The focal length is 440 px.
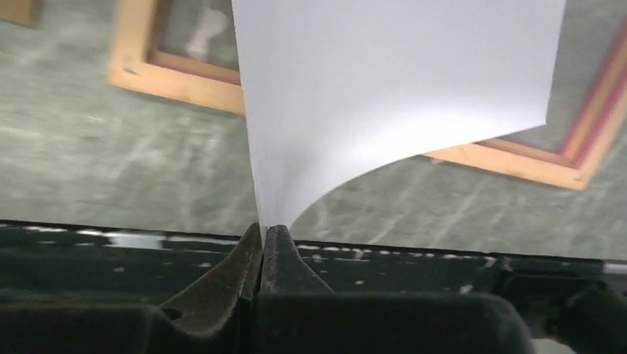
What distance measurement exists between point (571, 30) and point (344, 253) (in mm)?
215

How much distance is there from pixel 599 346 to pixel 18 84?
45.4 centimetres

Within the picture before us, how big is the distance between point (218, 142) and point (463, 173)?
0.179 metres

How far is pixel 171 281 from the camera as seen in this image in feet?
0.933

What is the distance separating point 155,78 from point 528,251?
0.328m

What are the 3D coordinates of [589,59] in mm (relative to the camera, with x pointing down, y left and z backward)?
(-83, -192, -316)

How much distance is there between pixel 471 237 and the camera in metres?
0.353

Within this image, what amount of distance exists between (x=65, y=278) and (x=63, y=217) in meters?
0.042

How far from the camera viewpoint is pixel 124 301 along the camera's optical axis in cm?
28.0

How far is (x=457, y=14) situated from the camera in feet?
0.884

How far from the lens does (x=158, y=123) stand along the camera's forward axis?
0.796 feet

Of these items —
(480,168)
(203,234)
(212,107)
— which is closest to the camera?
(212,107)

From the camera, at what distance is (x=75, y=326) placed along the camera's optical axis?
0.031 metres

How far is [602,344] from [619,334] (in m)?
0.016

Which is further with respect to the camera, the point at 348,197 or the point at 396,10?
the point at 348,197

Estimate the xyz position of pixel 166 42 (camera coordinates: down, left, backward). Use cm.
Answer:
(-7.1, 7.8, -22.7)

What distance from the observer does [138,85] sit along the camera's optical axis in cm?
21.2

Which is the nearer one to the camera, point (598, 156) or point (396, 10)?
point (396, 10)

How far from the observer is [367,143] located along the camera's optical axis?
0.284 metres

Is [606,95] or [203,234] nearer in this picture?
[203,234]

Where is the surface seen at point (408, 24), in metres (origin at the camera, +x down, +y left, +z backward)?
(-0.090, -0.055, -0.262)

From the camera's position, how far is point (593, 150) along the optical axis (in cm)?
33.3

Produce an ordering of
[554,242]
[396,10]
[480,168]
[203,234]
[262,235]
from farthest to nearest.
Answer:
1. [554,242]
2. [480,168]
3. [203,234]
4. [396,10]
5. [262,235]
